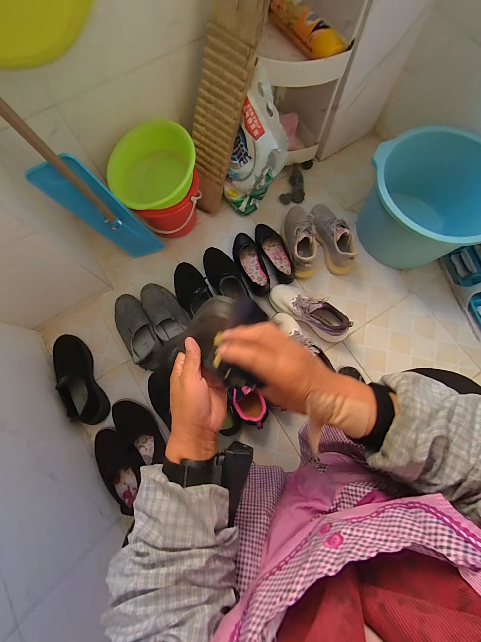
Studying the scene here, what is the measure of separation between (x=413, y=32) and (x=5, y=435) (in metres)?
1.386

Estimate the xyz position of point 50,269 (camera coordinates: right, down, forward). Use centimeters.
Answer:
(-54.9, -14.9, 74.2)

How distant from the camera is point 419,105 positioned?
87.6cm

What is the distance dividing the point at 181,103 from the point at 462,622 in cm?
106.7

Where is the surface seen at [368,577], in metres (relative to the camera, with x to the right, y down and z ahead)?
(0.106, 0.213, 0.212)

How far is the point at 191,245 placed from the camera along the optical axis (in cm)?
87.4

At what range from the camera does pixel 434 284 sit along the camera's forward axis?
2.693ft

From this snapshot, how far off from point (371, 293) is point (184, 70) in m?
0.833

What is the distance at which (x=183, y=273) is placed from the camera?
0.819 m

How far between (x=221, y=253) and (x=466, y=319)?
2.622 feet

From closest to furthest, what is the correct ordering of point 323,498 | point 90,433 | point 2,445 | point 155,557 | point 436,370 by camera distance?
point 155,557 → point 323,498 → point 436,370 → point 2,445 → point 90,433

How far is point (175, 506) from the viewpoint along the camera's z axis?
0.263 m

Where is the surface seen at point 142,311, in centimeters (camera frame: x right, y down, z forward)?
(-29.8, -2.7, 77.6)

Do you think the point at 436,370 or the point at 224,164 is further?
the point at 224,164

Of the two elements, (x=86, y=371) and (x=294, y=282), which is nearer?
(x=86, y=371)

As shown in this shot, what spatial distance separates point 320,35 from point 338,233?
1.490ft

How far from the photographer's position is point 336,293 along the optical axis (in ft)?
2.768

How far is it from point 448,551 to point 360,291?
2.390 ft

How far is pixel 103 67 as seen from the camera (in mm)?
613

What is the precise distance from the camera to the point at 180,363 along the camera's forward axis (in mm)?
335

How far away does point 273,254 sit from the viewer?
0.855 metres

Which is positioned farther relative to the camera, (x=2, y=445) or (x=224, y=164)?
(x=224, y=164)

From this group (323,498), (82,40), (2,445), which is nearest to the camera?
(323,498)
